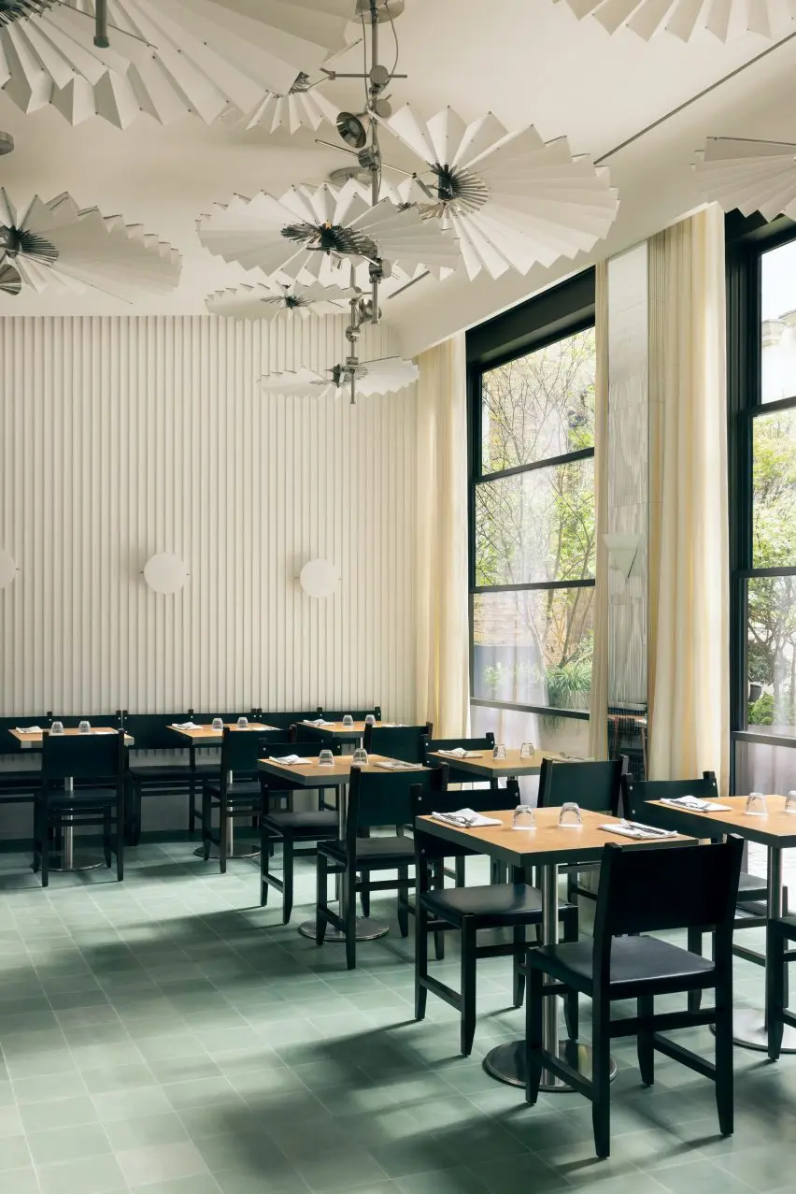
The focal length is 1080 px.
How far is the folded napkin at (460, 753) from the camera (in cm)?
612.9
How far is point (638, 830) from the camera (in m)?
3.671
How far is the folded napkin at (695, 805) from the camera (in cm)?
421.1
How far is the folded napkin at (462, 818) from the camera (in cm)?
382.0
